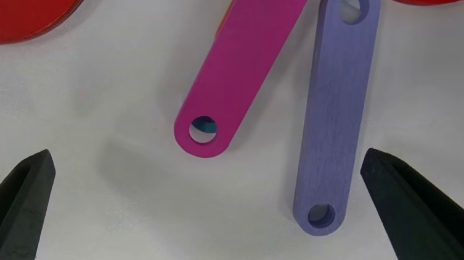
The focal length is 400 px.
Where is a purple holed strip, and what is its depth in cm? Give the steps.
Position in the image: (335, 108)
Edges: (306, 103), (363, 110)
Size in pixels = √((363 − 306)² + (110 − 103)²) = 57 px
Actual size ≈ 2.0 cm
Depth = focal length × actual size / size in pixels = 400 × 2.0 / 57 = 14.0 cm
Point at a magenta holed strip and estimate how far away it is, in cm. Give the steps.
Position in the image: (246, 52)
Edges: (215, 34), (273, 64)
Size in pixels = √((273 − 215)² + (64 − 34)²) = 65 px
Actual size ≈ 2.1 cm
Depth = focal length × actual size / size in pixels = 400 × 2.1 / 65 = 12.9 cm
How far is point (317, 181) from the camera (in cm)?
14.4
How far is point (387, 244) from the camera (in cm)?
15.8
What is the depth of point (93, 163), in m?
0.145
